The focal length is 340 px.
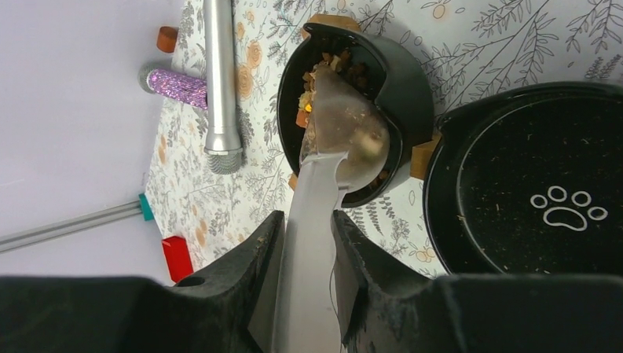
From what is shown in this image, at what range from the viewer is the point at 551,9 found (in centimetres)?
18.0

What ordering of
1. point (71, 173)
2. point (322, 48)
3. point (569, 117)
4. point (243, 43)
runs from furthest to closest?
point (71, 173) → point (243, 43) → point (322, 48) → point (569, 117)

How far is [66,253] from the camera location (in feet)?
2.717

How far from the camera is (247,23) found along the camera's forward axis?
38.7 centimetres

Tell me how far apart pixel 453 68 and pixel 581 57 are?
0.069 m

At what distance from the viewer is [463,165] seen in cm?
20.7

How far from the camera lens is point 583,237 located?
171 mm

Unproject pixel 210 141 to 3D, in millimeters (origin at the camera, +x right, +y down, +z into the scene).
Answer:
(-128, -44, 427)

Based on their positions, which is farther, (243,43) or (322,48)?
(243,43)

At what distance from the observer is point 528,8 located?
0.187 meters

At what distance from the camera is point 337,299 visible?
0.123m

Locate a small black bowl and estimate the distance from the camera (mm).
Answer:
(402, 87), 201 mm

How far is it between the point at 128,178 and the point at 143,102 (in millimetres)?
272

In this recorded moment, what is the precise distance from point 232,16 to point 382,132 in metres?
0.306

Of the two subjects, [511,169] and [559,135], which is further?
[511,169]

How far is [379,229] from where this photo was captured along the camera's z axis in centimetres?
30.6

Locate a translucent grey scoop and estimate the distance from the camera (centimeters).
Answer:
[346,129], 17.8 centimeters

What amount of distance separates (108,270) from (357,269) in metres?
1.009

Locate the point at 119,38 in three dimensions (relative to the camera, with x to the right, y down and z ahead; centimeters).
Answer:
(-29.1, -21.0, 51.0)
